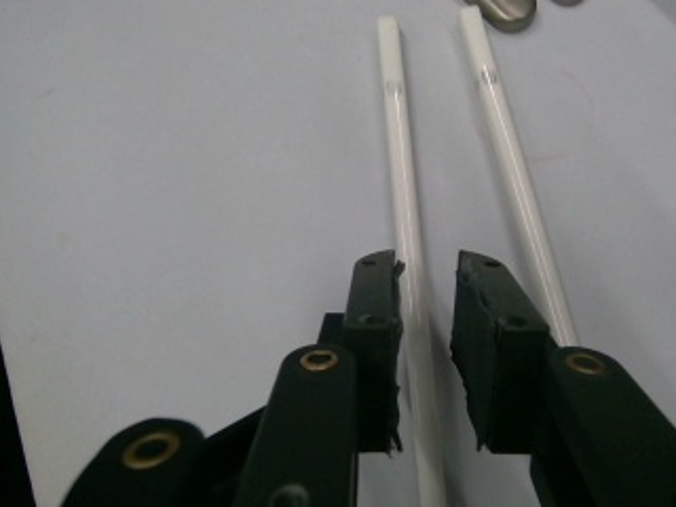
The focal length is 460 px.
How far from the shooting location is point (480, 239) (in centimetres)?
12.6

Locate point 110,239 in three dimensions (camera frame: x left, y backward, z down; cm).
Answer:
(6.6, -14.1, -0.4)

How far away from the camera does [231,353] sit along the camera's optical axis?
123 mm

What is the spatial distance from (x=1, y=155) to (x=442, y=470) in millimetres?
166

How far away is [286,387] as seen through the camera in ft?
0.207

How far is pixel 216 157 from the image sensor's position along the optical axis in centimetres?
14.8

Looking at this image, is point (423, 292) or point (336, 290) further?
point (336, 290)

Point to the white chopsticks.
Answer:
(402, 159)

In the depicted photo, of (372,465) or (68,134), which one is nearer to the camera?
(372,465)

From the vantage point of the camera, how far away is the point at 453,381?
10.0cm

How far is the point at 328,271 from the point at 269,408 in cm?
7.0

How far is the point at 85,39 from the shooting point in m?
0.176

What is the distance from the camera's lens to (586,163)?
130 mm

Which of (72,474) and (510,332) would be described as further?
(72,474)

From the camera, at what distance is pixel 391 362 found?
72mm

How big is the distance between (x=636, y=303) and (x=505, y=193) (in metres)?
0.046

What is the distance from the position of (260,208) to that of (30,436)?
0.082m

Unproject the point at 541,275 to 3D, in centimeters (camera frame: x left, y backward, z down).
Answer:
(-5.5, -11.9, 0.6)
